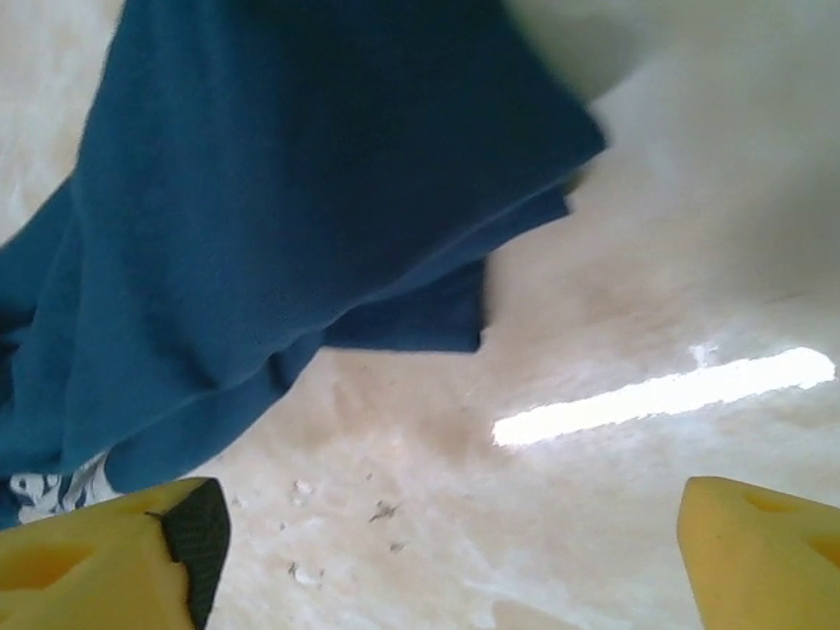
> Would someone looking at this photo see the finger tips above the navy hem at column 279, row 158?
no
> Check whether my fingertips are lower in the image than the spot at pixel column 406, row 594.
no
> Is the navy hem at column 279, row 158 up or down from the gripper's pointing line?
up
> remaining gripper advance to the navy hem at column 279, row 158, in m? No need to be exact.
around 0.05 m
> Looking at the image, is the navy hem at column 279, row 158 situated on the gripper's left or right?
left
